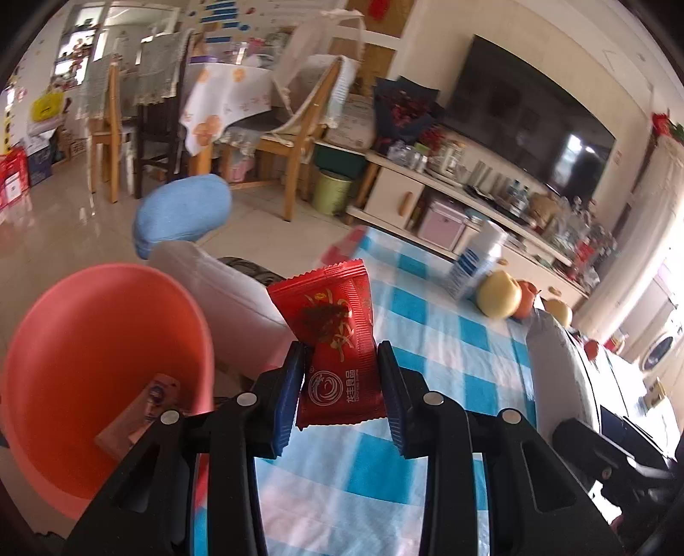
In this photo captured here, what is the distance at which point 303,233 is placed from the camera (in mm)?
1332

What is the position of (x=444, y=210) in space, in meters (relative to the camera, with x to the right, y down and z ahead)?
(0.536, -0.388, 1.298)

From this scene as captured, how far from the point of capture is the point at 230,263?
59.0cm

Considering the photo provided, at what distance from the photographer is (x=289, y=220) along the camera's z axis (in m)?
1.389

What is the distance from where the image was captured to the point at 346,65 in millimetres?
907

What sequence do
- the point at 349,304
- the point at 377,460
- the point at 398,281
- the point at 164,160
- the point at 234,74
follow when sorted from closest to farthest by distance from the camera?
the point at 349,304 → the point at 377,460 → the point at 398,281 → the point at 234,74 → the point at 164,160

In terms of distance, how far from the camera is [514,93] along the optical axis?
1.013m

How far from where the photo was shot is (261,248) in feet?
3.764

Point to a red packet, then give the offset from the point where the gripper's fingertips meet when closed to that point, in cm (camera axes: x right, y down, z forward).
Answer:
(336, 342), offset (-0.3, -1.0, -2.4)

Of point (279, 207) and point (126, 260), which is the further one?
point (279, 207)

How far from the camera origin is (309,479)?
15.4cm

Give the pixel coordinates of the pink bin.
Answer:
(107, 325)

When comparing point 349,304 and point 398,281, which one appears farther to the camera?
point 398,281

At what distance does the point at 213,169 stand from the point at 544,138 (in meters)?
2.041

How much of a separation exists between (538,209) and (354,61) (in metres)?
1.487

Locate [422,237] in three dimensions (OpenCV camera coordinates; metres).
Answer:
(0.435, -0.251, 1.399)

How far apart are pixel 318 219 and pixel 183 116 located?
940 millimetres

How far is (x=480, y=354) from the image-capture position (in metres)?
0.320

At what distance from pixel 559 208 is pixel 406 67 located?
1.297 meters
